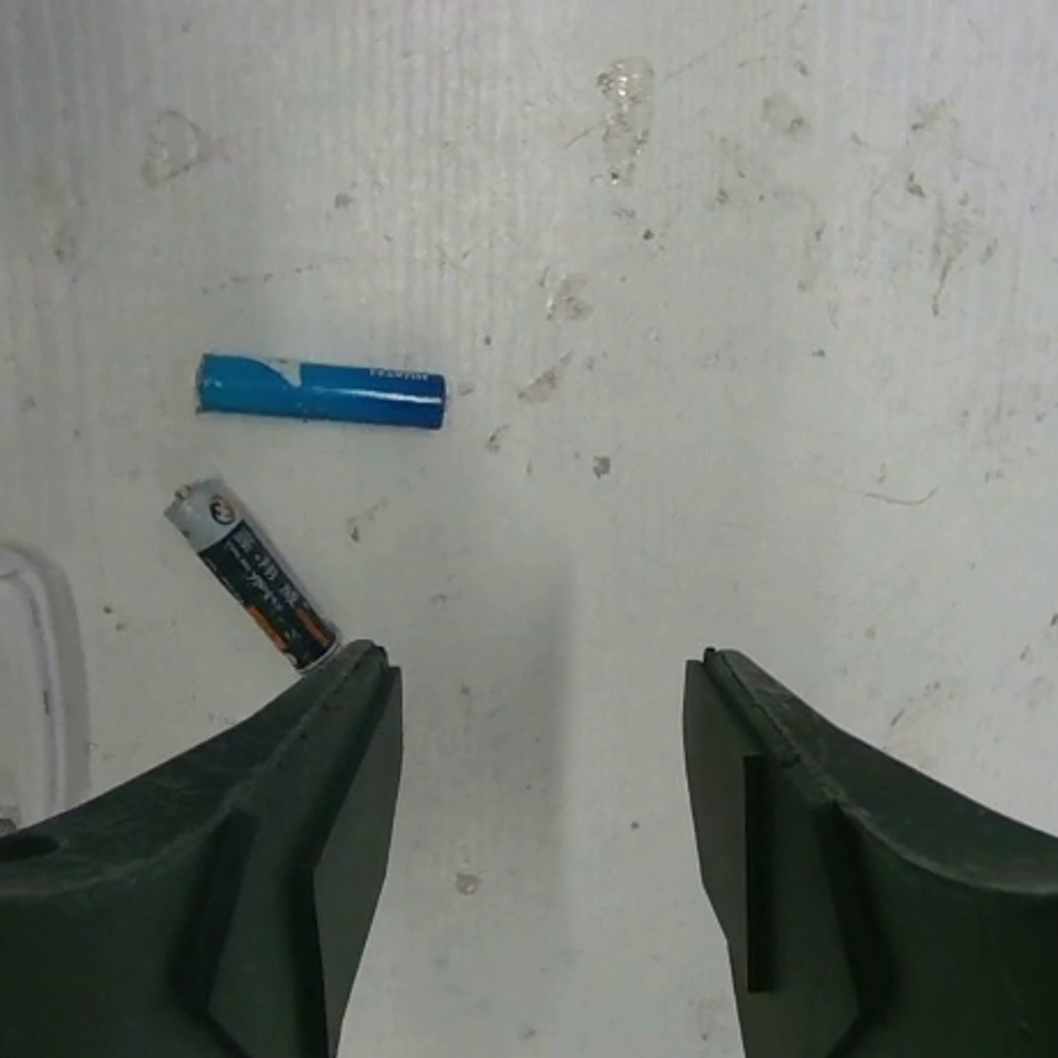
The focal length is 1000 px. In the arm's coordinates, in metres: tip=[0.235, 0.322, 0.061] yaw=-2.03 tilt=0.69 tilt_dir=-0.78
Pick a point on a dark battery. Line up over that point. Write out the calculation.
Dark battery: at (205, 511)
Going straight down, the gripper lands at: (476, 585)
Offset right in the picture ≈ -0.050 m
Offset up in the picture ≈ 0.019 m
Picture right, in the arm's axes = (cos(yaw), sin(yaw)) = (cos(-2.03), sin(-2.03)) = (-0.443, -0.896)
Picture up, in the arm's axes = (-sin(yaw), cos(yaw)) = (0.896, -0.443)
Move = offset right · picture right + offset up · picture up = -0.050 · (-0.443, -0.896) + 0.019 · (0.896, -0.443) = (0.039, 0.036) m
New position = tip + move = (0.235, 0.322) + (0.039, 0.036) = (0.274, 0.358) m
Distance to move = √(0.039² + 0.036²) = 0.053 m
Lined up to begin with (within 0.02 m)? 0.053 ≥ 0.02, so no
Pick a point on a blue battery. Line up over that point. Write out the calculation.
Blue battery: at (279, 389)
Going straight down, the gripper lands at: (476, 585)
Offset right in the picture ≈ -0.035 m
Offset up in the picture ≈ 0.040 m
Picture right, in the arm's axes = (cos(yaw), sin(yaw)) = (cos(-2.03), sin(-2.03)) = (-0.443, -0.896)
Picture up, in the arm's axes = (-sin(yaw), cos(yaw)) = (0.896, -0.443)
Move = offset right · picture right + offset up · picture up = -0.035 · (-0.443, -0.896) + 0.040 · (0.896, -0.443) = (0.051, 0.014) m
New position = tip + move = (0.235, 0.322) + (0.051, 0.014) = (0.286, 0.336) m
Distance to move = √(0.051² + 0.014²) = 0.053 m
Lined up to begin with (within 0.02 m)? 0.053 ≥ 0.02, so no
